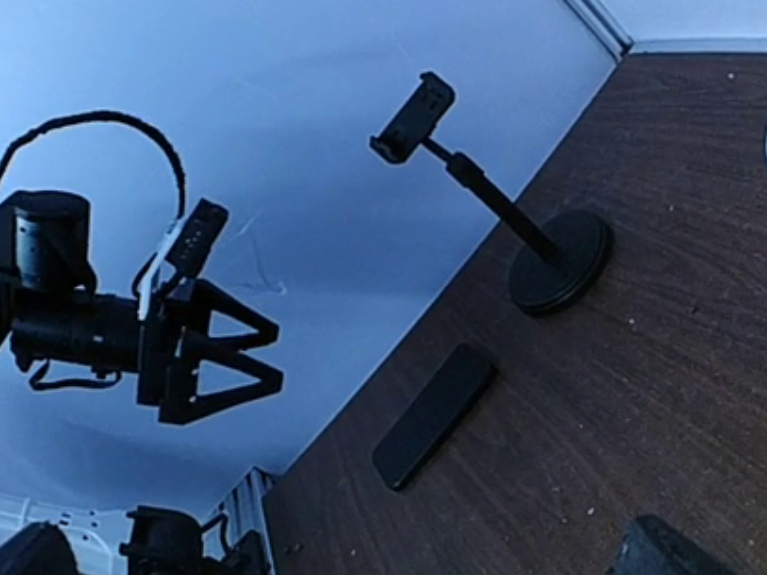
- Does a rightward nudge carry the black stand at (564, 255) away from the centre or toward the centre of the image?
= away from the centre
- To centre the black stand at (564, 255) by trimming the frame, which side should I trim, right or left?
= left
